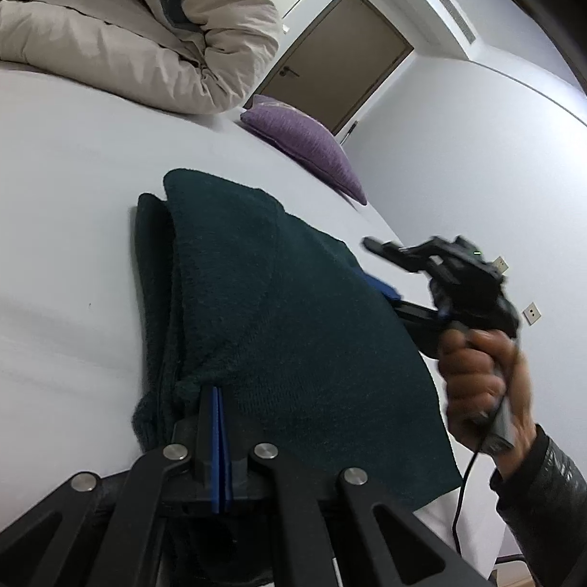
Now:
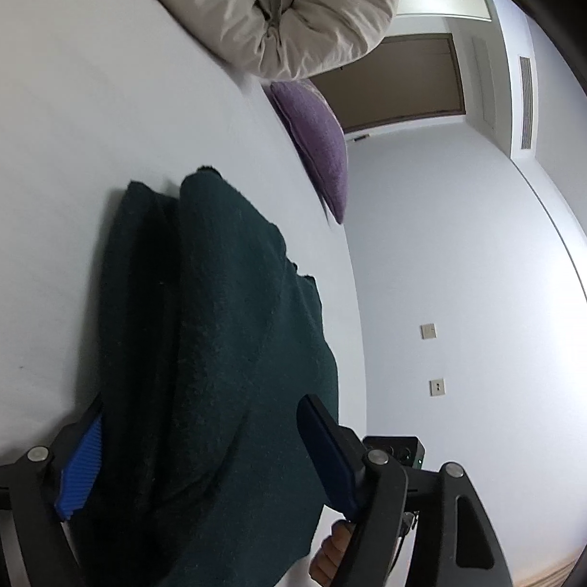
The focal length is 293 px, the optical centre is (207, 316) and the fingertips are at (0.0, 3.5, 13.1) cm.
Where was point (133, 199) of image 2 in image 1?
[142, 203]
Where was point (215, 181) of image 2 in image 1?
[183, 171]
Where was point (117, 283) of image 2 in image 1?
[145, 252]
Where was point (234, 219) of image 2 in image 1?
[203, 185]
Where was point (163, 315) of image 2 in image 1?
[176, 254]
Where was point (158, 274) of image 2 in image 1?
[169, 239]
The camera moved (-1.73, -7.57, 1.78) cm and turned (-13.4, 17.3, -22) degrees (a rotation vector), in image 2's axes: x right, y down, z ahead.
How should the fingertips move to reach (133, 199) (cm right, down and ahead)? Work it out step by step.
In image 1: (142, 203)
Lens distortion: small
Without the rotation = (142, 203) rotated by (13.4, -17.3, 22) degrees = (101, 57)
Disparity in y = 57 - 199 = -142 px
Pixels from centre = 57 - 316 = -259 px
Depth = (focal length · move down - pixels from centre · move ahead) / disparity = (293 · (-7.57) - (-259) · 1.78) / (-142) = (-2218.01 - (-461.02)) / (-142) = -1756.99 / (-142) = 12.4 cm
Right of the camera ≈ -3.4 cm
Down from the camera ≈ -5.4 cm
From the fingertips = (right, down, depth) - fingertips = (-3.4, -5.4, 12.4) - (0.0, 3.5, 13.1) = (-3.4, -8.9, -0.7) cm
Between the fingers? no
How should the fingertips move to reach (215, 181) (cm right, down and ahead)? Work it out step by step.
In image 1: (183, 171)
Lens distortion: too large to triangulate
Estimated depth ≈ 12.6 cm
Right of the camera ≈ 0.4 cm
Down from the camera ≈ -6.3 cm
From the fingertips = (right, down, depth) - fingertips = (0.4, -6.3, 12.6) - (0.0, 3.5, 13.1) = (0.4, -9.8, -0.5) cm
Between the fingers? no
